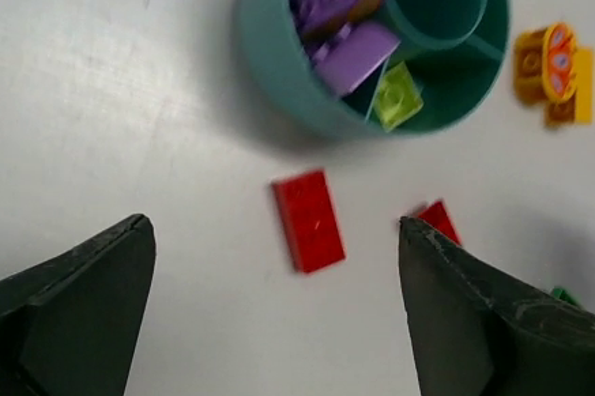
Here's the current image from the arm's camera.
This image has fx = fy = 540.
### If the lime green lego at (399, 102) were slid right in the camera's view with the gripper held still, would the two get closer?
no

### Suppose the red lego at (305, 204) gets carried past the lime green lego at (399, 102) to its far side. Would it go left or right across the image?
right

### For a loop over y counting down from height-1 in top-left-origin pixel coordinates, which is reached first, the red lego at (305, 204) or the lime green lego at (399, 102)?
the red lego

